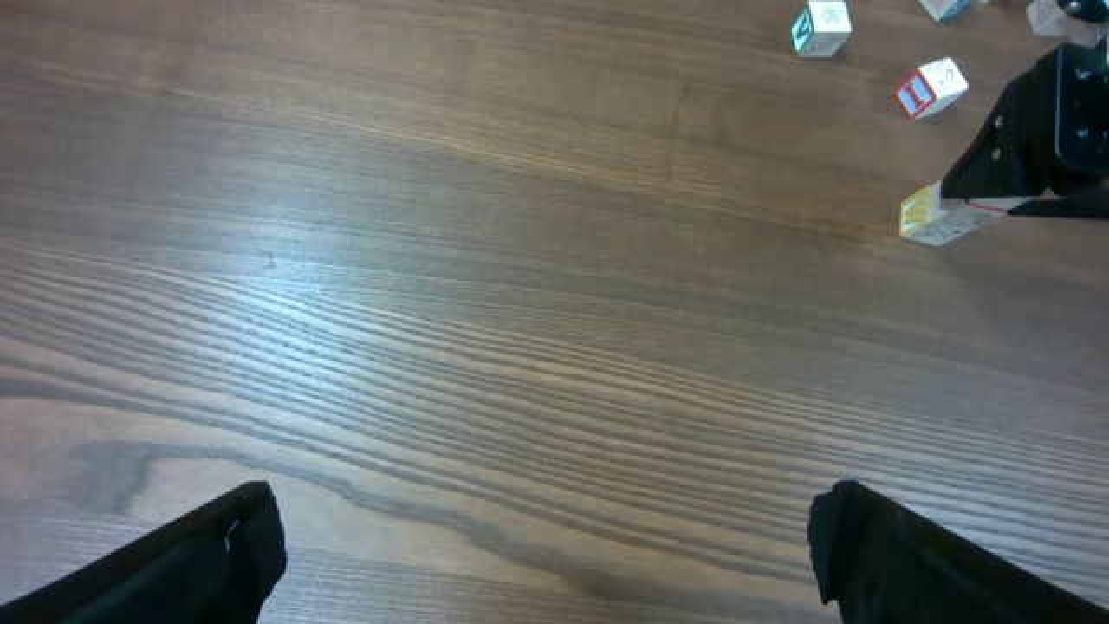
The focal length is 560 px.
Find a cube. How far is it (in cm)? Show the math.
Position in the image: (822, 26)
Endpoints: (792, 28), (849, 28)
Apparent size = 849 - 792 = 57 px
Real size ~ 4.2 cm
Depth = focal length * real size / apparent size = 560 * 4.2 / 57 = 41.3 cm
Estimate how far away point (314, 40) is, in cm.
42.0
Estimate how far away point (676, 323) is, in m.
0.39
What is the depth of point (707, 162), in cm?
42.2
